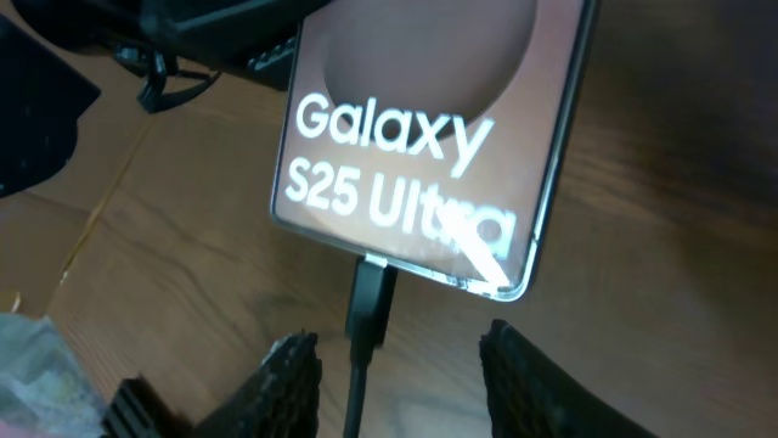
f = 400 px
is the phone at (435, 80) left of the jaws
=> no
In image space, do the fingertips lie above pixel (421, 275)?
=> no
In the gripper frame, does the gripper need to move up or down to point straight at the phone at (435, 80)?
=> up
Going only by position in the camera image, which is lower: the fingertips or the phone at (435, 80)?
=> the fingertips
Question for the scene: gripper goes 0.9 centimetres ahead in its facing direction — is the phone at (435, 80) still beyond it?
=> yes
